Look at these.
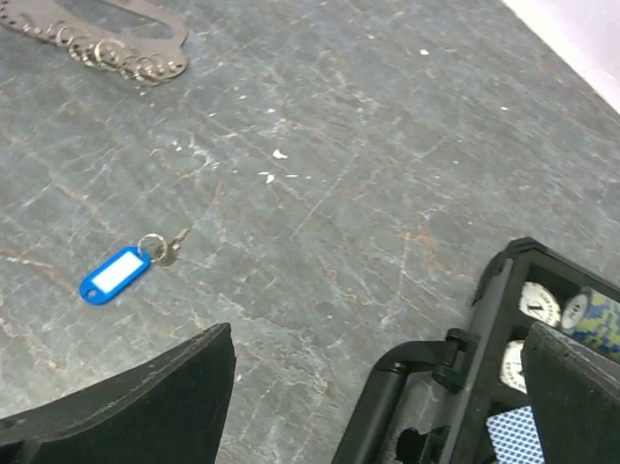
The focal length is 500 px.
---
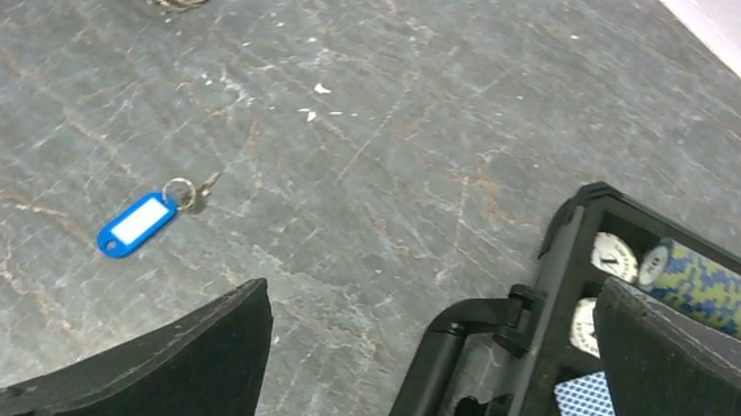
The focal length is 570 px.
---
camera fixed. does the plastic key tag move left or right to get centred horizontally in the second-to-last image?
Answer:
right
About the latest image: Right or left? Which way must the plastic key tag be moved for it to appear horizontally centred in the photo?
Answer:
right
